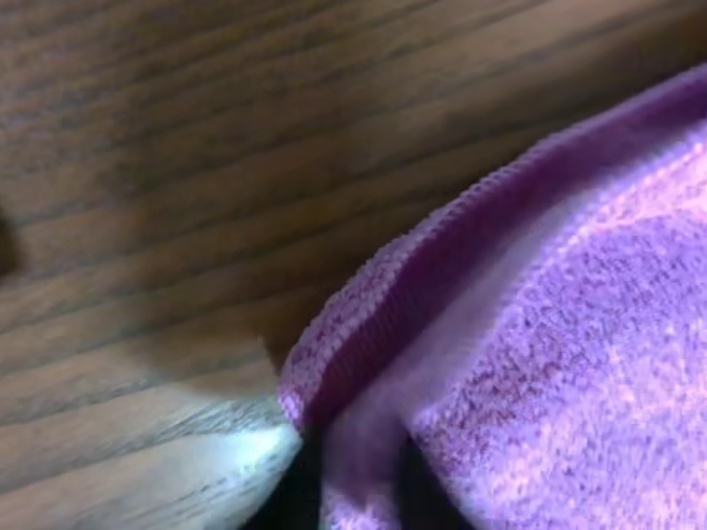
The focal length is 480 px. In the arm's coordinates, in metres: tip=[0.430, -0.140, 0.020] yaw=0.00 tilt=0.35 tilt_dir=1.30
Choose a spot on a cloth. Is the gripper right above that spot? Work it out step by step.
Cloth: pixel (617, 324)
Where the gripper would land: (341, 385)
Gap right in the picture: about 0.065 m
Gap up in the picture: about 0.018 m
Picture right, in the arm's axes = (cos(yaw), sin(yaw)) = (cos(0.00), sin(0.00)) = (1.000, 0.000)
Picture up, in the arm's axes = (-sin(yaw), cos(yaw)) = (0.000, 1.000)
Move = gap right * picture right + gap up * picture up = 0.065 * (1.000, 0.000) + 0.018 * (0.000, 1.000) = (0.065, 0.018) m
New position = tip + move = (0.430, -0.140) + (0.065, 0.018) = (0.495, -0.122) m
Length of the move = sqrt(0.065^2 + 0.018^2) = 0.067 m
Lined up (within 0.02 m)? 0.067 >= 0.02, so no
